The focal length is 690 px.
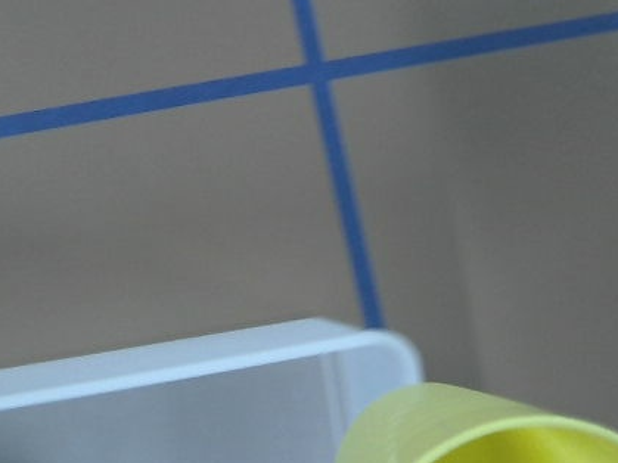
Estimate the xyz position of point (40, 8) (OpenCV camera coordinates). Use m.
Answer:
(-0.130, -0.108, 0.324)

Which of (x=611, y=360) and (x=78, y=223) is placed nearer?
(x=78, y=223)

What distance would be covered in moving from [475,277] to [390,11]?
14.4 centimetres

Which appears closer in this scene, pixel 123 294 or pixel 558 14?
pixel 123 294

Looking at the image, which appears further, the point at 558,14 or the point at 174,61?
the point at 558,14

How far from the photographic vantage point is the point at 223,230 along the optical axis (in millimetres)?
340

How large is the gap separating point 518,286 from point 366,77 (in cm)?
13.4

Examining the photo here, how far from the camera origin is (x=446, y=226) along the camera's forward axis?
1.164 ft

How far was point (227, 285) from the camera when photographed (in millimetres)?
341

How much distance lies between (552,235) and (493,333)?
60mm

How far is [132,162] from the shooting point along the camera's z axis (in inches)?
13.10

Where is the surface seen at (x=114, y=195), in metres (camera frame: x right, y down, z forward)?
(-0.095, -0.018, 0.332)

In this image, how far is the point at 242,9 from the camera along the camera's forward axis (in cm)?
33.7

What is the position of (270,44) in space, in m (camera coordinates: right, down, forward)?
(-0.019, -0.094, 0.339)

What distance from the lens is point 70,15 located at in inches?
12.82

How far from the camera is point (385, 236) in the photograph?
1.151 ft

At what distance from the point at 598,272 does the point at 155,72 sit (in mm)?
251

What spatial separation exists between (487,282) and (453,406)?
15.4cm

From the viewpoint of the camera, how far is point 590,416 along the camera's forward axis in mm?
370

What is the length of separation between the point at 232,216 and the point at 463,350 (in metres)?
0.137

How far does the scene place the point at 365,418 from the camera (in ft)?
0.772
